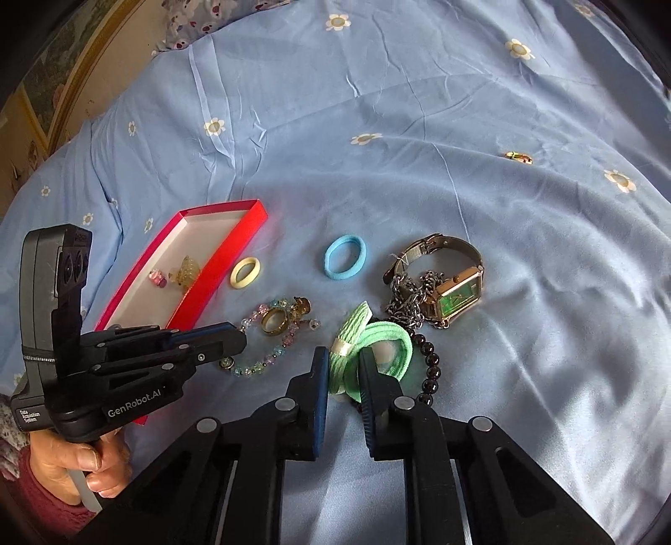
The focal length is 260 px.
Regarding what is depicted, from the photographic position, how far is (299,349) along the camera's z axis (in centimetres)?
16.6

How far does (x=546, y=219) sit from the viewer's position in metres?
0.136

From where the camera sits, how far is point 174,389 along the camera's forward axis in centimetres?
10.6

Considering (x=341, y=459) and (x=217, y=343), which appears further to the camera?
(x=217, y=343)

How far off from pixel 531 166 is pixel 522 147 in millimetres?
72

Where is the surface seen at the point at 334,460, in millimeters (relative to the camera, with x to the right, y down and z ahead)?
(-3, 86, 107)

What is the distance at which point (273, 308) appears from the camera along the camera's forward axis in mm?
195

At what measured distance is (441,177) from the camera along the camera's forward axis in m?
0.208

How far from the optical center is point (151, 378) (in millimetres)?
96

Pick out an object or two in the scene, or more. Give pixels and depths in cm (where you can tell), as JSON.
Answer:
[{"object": "green-faced watch", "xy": [457, 297], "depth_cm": 13.3}, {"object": "dark bead bracelet", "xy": [432, 369]}, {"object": "green hair tie", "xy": [390, 335]}, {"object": "silver chain", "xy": [402, 306]}]

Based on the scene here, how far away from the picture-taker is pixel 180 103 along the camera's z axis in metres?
0.378

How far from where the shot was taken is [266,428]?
0.219ft

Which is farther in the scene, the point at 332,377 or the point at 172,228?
the point at 172,228

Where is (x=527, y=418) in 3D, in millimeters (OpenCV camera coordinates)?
(86, 60, 85)

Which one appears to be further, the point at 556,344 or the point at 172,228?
the point at 172,228

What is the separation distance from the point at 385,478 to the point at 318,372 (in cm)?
6.2

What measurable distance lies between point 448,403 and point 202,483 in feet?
0.361

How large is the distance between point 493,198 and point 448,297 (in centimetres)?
10.5
